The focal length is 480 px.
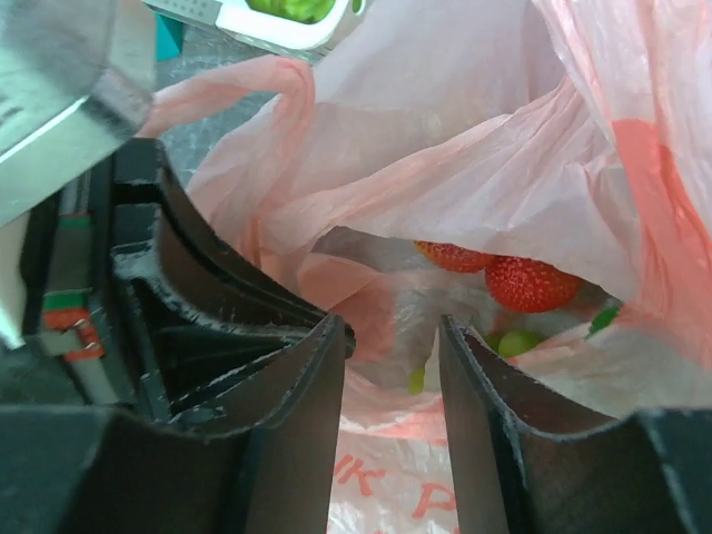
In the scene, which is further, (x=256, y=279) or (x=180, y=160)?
(x=180, y=160)

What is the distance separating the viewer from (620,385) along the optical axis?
141 mm

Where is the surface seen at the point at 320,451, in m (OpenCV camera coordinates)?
(-0.007, 0.036, 0.094)

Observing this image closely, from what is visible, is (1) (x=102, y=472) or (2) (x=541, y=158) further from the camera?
(2) (x=541, y=158)

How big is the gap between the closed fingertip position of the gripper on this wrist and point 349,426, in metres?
0.055

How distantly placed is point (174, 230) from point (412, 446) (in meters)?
0.109

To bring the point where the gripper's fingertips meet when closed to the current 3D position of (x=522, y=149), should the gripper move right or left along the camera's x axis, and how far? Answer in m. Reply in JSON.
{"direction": "right", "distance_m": 0.035}

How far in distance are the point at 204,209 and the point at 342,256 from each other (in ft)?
0.268

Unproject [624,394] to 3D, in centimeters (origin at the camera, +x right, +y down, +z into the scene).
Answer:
(8.3, 3.9, 14.0)

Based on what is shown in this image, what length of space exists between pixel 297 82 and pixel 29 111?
0.080m

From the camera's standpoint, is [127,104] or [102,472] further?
[127,104]

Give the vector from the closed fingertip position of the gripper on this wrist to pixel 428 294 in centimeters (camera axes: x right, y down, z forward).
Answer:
(2.7, -0.4, 9.9)

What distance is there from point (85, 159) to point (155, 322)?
0.210ft

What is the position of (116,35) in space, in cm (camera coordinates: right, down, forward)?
(-4.0, -3.9, 8.3)

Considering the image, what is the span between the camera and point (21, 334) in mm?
106

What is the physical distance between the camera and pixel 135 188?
0.133 meters

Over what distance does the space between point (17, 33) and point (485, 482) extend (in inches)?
3.63

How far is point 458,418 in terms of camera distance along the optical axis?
9.6 cm

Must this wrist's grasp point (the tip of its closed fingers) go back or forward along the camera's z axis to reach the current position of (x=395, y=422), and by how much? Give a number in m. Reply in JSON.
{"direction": "forward", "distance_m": 0.028}

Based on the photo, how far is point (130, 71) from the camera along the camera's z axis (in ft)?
0.274

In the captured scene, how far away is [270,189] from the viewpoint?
0.575 feet

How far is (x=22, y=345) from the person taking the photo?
4.29 inches

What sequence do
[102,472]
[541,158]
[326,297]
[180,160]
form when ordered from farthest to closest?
1. [180,160]
2. [326,297]
3. [541,158]
4. [102,472]

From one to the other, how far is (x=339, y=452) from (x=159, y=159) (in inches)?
4.62

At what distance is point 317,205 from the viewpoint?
0.170 meters

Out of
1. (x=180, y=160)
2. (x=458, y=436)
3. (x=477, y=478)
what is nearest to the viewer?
(x=477, y=478)

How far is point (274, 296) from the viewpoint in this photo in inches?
7.18
